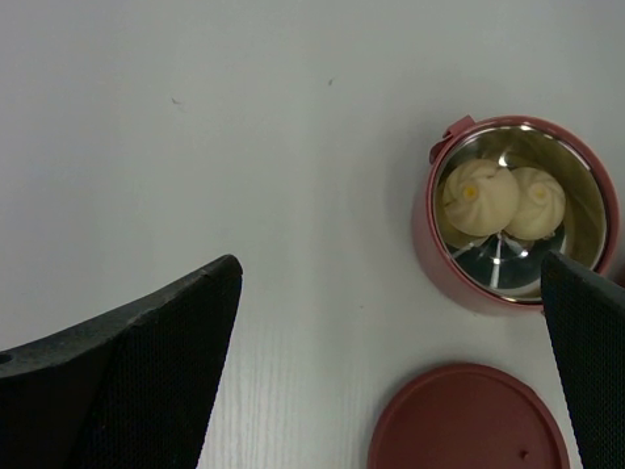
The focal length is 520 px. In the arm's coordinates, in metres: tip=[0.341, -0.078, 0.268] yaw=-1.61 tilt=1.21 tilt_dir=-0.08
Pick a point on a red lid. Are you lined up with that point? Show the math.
Red lid: pixel (466, 428)
Where the gripper would land, going straight down: (349, 333)
Offset right in the image ≈ 0.087 m
Offset up in the image ≈ -0.069 m
Image right, in the arm's axes = (cos(yaw), sin(yaw)) = (cos(-1.61), sin(-1.61)) = (-0.039, -0.999)
Image up, in the arm's axes = (-sin(yaw), cos(yaw)) = (0.999, -0.039)
Move = offset right * image right + offset up * image up = 0.087 * (-0.039, -0.999) + (-0.069) * (0.999, -0.039) = (-0.072, -0.084) m
New position = tip + move = (0.341, -0.078) + (-0.072, -0.084) = (0.269, -0.162) m
Length of the move = sqrt((-0.072)^2 + (-0.084)^2) = 0.111 m
Lined up (within 0.02 m)? 0.111 >= 0.02, so no
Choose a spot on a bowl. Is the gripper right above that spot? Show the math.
Bowl: pixel (490, 273)
Where the gripper would land, going straight down: (349, 333)
Offset right in the image ≈ 0.110 m
Offset up in the image ≈ 0.046 m
Image right, in the arm's axes = (cos(yaw), sin(yaw)) = (cos(-1.61), sin(-1.61)) = (-0.039, -0.999)
Image up, in the arm's axes = (-sin(yaw), cos(yaw)) = (0.999, -0.039)
Move = offset right * image right + offset up * image up = 0.110 * (-0.039, -0.999) + 0.046 * (0.999, -0.039) = (0.042, -0.112) m
New position = tip + move = (0.341, -0.078) + (0.042, -0.112) = (0.383, -0.190) m
Length of the move = sqrt(0.042^2 + (-0.112)^2) = 0.120 m
Lined up (within 0.02 m)? 0.120 >= 0.02, so no
